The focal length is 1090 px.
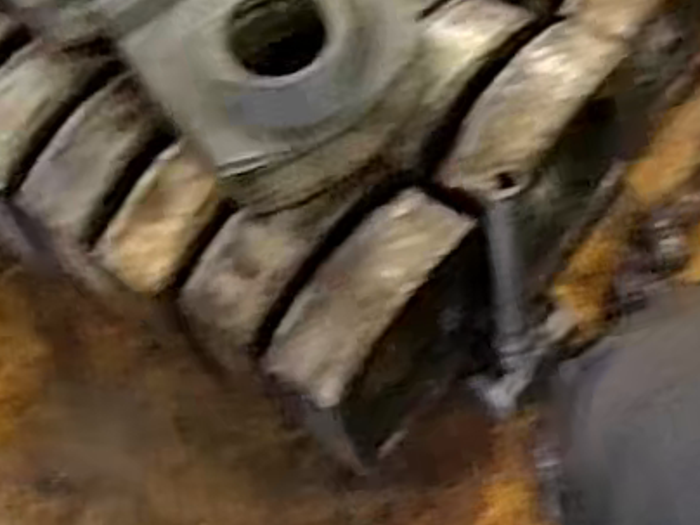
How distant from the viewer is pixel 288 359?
0.704 m

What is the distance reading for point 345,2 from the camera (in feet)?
2.337

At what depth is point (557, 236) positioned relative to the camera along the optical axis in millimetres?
874

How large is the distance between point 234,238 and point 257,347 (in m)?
0.077

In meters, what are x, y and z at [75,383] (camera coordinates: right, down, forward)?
(-0.227, 0.101, 0.923)

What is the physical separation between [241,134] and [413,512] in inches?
12.65

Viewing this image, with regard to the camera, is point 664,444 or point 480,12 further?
point 480,12

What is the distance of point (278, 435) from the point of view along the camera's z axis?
880 millimetres

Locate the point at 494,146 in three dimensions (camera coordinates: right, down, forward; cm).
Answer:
(10.1, -8.1, 75.8)

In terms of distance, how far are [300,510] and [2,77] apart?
391mm

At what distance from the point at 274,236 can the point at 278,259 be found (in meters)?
0.016

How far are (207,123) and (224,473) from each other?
0.297 metres

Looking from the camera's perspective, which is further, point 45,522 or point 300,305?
point 45,522

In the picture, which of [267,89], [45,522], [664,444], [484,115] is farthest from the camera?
[45,522]

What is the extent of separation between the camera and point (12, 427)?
906 mm

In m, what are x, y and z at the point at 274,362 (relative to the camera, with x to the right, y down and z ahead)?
(-0.048, 0.065, 0.705)

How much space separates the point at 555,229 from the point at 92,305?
15.79 inches

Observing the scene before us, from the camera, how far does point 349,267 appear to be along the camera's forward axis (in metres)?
0.725

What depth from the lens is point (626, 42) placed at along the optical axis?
0.792 meters

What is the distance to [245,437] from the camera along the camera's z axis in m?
0.880

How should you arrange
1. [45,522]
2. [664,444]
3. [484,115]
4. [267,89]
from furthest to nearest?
[45,522]
[484,115]
[267,89]
[664,444]

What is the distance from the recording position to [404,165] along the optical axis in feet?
2.454
